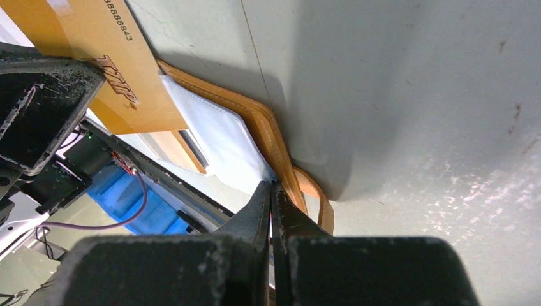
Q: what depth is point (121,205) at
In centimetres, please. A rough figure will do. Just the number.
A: 70
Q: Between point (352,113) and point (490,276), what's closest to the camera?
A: point (352,113)
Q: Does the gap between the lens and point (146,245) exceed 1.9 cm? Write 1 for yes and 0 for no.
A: 1
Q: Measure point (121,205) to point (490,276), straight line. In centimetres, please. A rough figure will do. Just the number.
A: 77
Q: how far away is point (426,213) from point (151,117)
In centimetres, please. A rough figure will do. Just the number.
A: 14
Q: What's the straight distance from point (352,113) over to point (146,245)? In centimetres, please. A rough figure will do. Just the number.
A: 6
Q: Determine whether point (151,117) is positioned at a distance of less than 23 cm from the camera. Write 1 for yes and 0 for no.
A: 1
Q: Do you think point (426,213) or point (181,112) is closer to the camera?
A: point (426,213)
